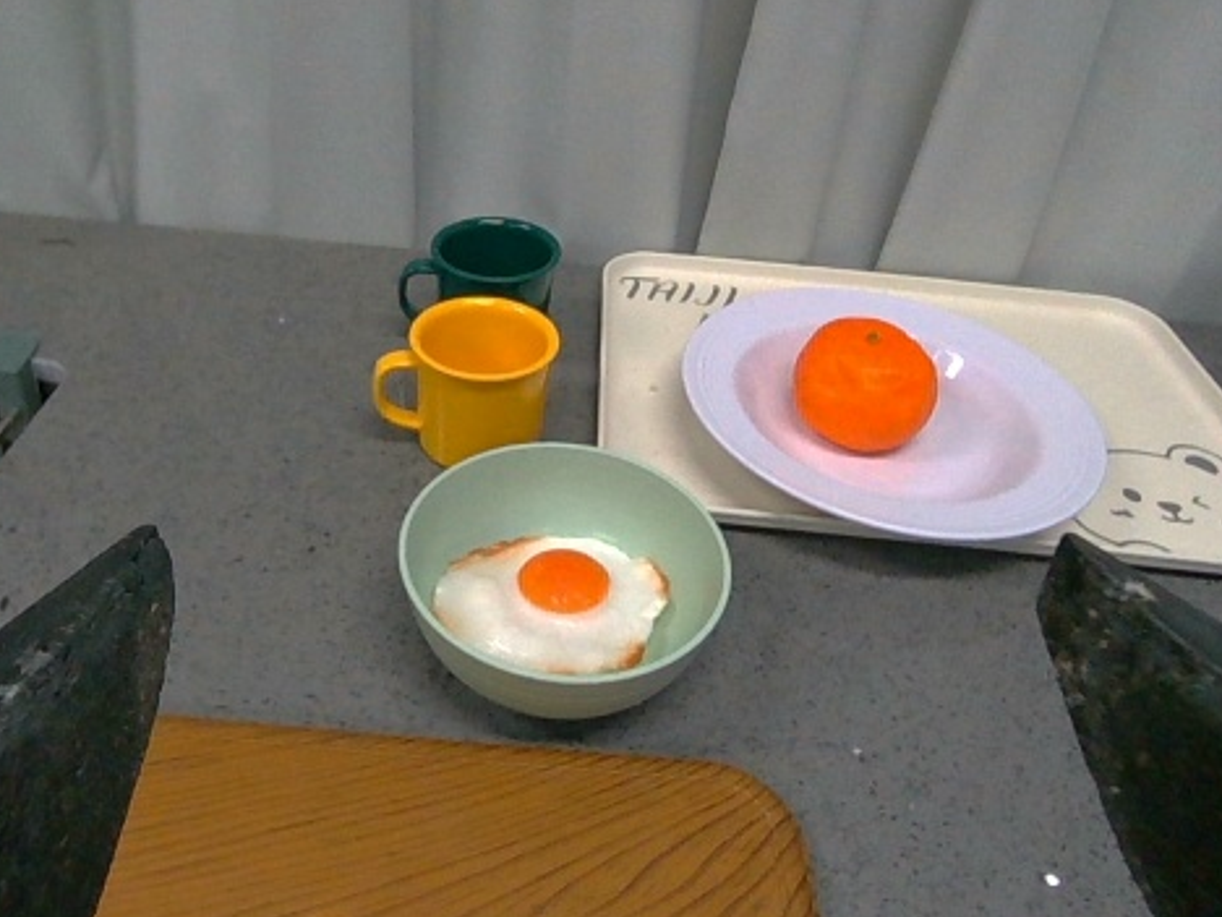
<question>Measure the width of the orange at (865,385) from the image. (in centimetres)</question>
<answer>Approximately 7.2 centimetres.</answer>
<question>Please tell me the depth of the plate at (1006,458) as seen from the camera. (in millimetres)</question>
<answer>Approximately 578 millimetres.</answer>
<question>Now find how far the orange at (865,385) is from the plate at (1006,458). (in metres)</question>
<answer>Approximately 0.106 metres.</answer>
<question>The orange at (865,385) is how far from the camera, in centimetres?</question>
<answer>Approximately 54.4 centimetres.</answer>
